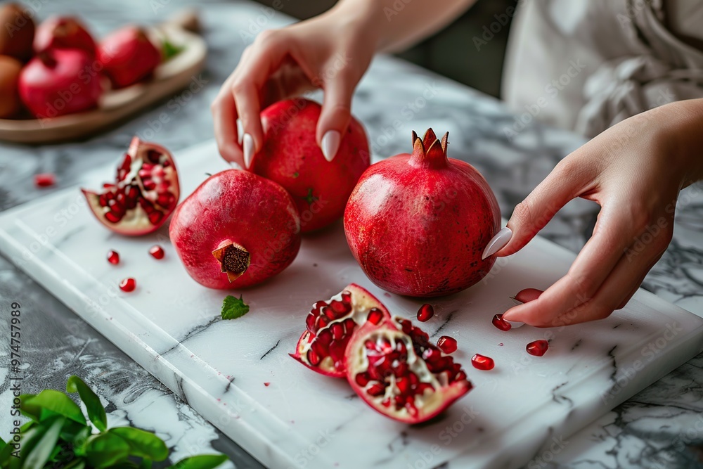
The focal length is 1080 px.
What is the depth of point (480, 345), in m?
0.647
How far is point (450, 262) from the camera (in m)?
0.646
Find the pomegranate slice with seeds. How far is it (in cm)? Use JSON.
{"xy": [403, 372], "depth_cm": 58.2}
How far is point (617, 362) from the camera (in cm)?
63.2
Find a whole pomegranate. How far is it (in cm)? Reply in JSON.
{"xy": [422, 221], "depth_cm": 63.4}
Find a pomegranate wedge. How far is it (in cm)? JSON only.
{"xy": [336, 329], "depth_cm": 61.9}
